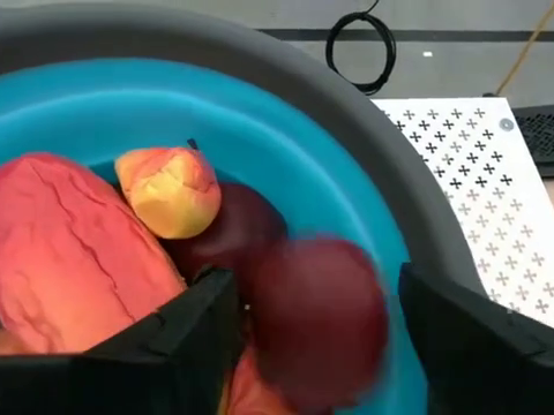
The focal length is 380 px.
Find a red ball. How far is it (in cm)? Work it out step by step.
Position in the image: (319, 311)
Edge pixels: (254, 332), (386, 313)
Apparent size = sqrt((386 - 254)^2 + (332 - 313)^2) = 133 px
Real size: about 3.8 cm
Depth = focal length * real size / apparent size = 380 * 3.8 / 133 = 10.9 cm
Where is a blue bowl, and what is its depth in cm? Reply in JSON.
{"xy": [293, 134], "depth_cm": 13.6}
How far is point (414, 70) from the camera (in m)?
1.625
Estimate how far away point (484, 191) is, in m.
0.206
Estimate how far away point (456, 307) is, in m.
0.077
